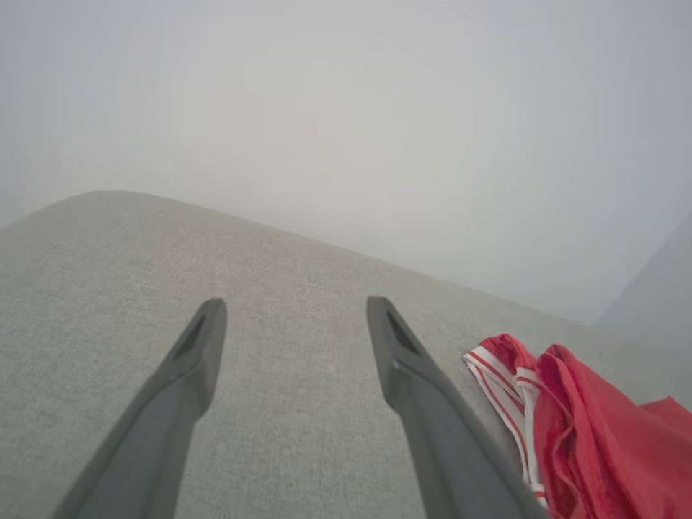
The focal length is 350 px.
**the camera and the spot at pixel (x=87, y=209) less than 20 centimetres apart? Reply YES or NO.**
NO.

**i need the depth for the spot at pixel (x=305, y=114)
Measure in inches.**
24.0 inches.

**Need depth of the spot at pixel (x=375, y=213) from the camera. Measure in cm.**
69.2 centimetres.

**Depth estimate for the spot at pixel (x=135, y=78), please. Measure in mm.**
568 millimetres.

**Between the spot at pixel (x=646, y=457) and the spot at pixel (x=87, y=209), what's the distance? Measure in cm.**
56.7 centimetres.

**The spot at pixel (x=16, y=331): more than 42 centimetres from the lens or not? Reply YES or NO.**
NO.

